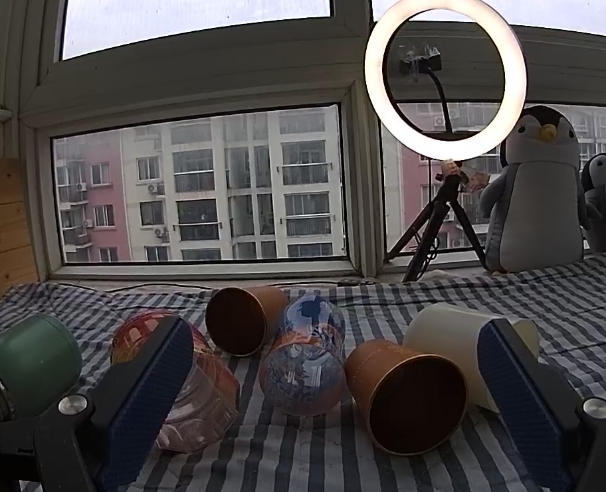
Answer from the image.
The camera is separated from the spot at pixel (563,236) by 58 centimetres.
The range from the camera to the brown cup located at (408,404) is 28 centimetres.
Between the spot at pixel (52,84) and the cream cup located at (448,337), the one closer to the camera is the cream cup located at (448,337).
